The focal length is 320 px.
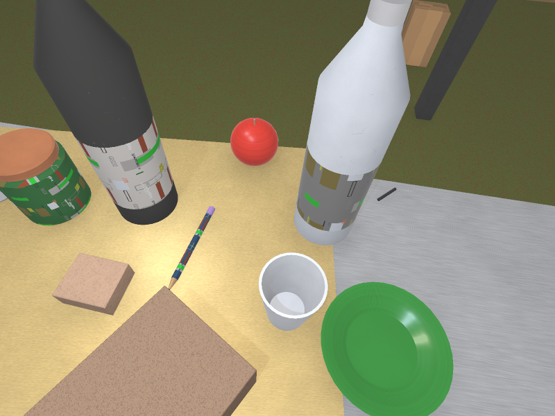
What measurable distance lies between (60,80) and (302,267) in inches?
11.77

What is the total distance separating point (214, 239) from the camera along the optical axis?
0.47 metres

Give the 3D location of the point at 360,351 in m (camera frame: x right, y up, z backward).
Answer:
(0.099, -0.171, -0.386)

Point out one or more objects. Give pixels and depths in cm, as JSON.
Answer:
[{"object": "plate", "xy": [386, 351], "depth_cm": 38.8}, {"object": "box", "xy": [94, 283], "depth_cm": 39.0}, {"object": "cup", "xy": [292, 289], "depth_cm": 41.7}, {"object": "bottle", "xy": [353, 124], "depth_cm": 29.2}]

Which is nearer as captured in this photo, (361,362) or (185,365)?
(185,365)

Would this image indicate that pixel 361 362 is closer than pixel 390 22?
No

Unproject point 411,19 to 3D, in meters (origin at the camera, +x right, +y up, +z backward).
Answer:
(0.752, 1.055, -1.808)

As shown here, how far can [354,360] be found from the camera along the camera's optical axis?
380mm

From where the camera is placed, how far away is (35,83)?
5.579ft

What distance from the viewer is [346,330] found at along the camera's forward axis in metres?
0.40

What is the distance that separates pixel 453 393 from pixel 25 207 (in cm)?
57.6

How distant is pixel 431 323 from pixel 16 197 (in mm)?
540

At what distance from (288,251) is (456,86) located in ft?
6.41

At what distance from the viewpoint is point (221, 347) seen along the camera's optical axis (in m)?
0.31

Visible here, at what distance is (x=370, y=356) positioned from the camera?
38.3 centimetres

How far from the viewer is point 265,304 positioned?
1.087 feet

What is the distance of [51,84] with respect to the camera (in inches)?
11.42
